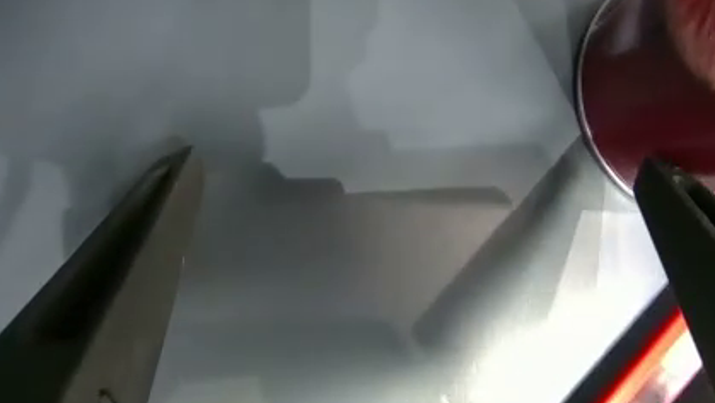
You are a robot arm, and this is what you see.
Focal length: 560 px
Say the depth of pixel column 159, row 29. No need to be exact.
Roughly 13 cm
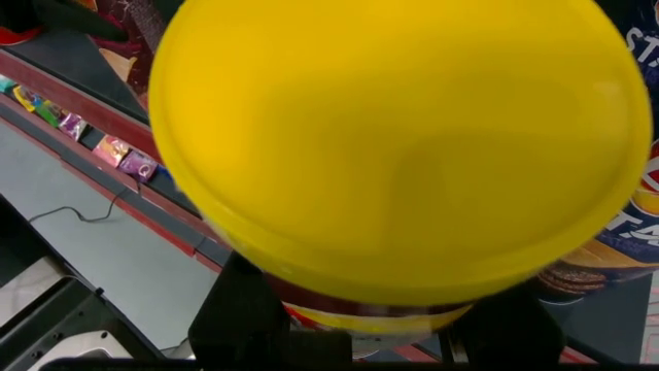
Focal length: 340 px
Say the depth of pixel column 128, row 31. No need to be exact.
Roughly 27 cm
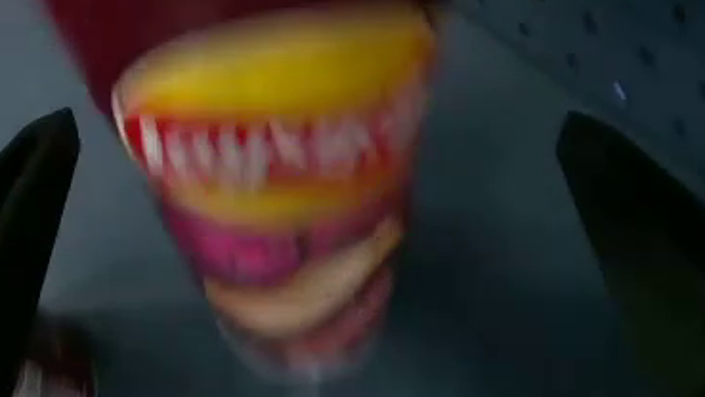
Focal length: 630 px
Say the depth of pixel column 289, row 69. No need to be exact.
Roughly 7 cm
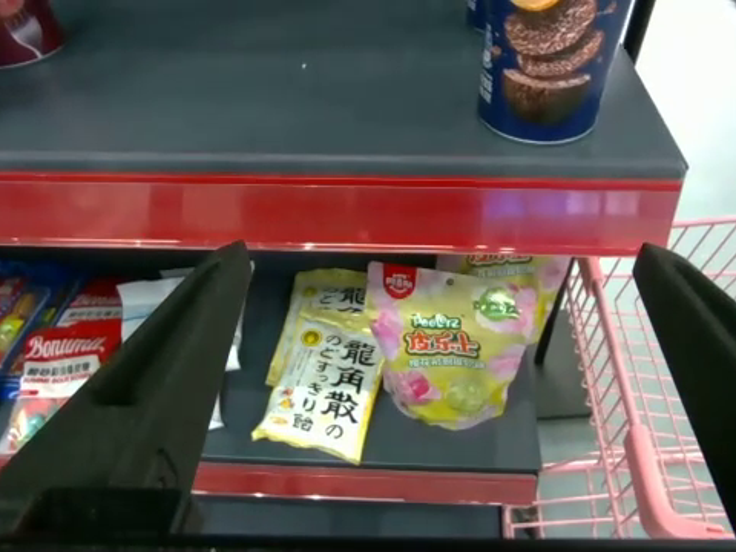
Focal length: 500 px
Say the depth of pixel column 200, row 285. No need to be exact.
Roughly 11 cm
